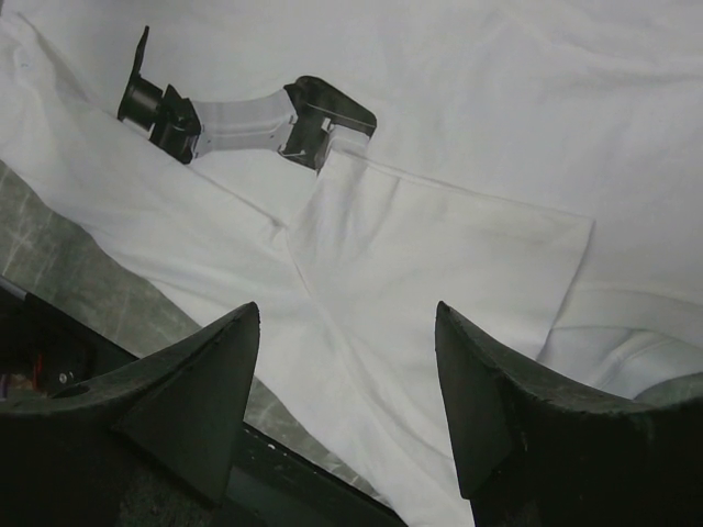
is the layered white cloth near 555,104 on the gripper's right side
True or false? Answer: true
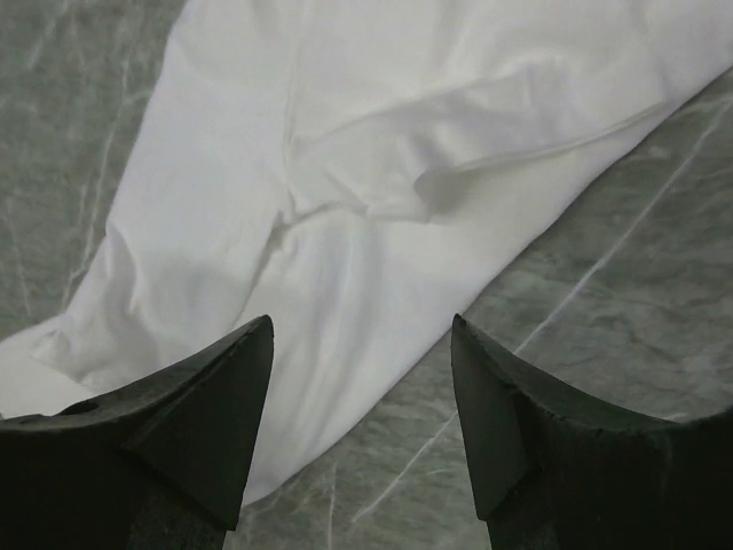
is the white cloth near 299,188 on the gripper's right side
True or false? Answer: false
